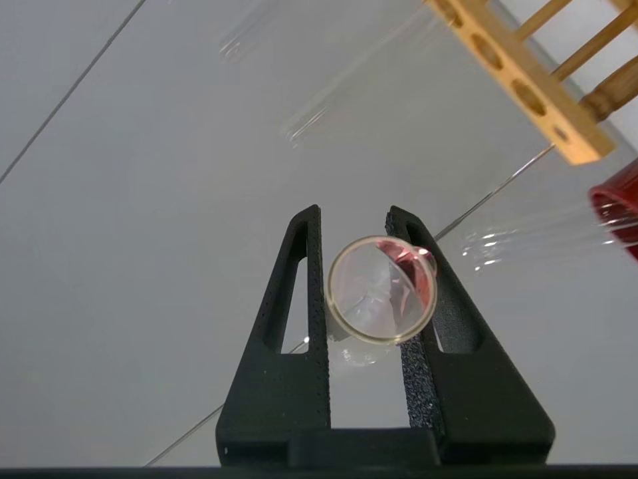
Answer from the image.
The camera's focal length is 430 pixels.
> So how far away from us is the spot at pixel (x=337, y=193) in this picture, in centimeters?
44.5
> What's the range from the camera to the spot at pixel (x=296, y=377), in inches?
3.0
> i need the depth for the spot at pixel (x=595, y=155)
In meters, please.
0.189
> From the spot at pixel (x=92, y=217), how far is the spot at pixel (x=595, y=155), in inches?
20.3
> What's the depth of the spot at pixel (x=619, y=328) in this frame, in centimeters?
39.6
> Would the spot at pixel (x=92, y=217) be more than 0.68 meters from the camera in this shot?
No
